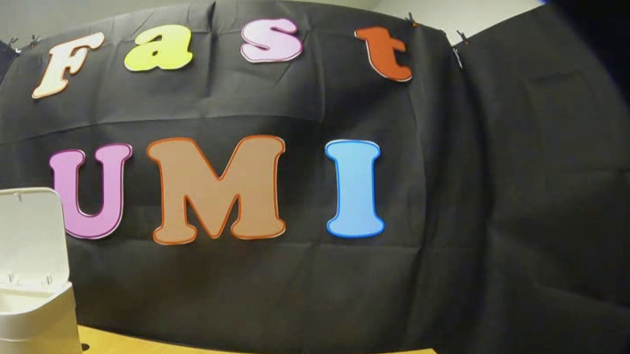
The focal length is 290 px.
i need the depth for point (x=238, y=84)
No need to be exact. Spell it out.
Eighty-five centimetres.
i need the depth for point (x=182, y=87)
No need to be exact. Spell it out.
Eighty-two centimetres.
i need the depth for point (x=122, y=288)
No need to be exact. Spell it out.
Sixty-four centimetres.
i need the depth for point (x=298, y=124)
No need to be exact. Spell it out.
Eighty-four centimetres.
